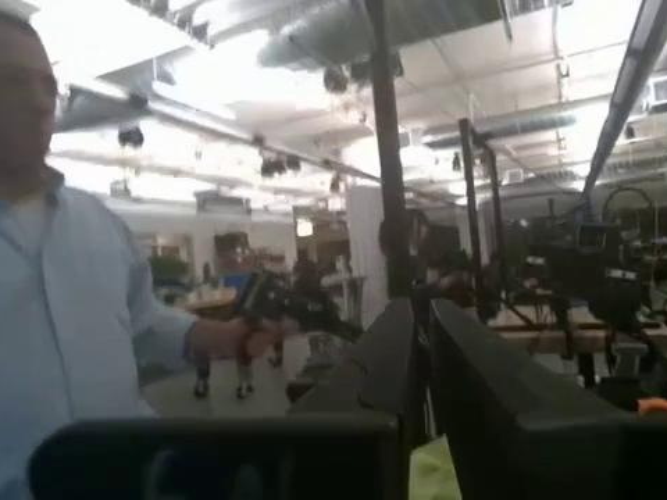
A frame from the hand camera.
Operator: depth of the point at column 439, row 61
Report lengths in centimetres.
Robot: About 362.5 cm.
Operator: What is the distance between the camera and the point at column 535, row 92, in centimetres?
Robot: About 410.9 cm.
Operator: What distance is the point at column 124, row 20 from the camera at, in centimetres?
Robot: About 267.6 cm.
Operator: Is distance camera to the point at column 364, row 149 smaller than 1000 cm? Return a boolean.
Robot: True
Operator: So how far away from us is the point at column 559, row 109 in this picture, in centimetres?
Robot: About 433.3 cm.
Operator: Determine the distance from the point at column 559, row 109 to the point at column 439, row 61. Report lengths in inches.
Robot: About 61.2 in.
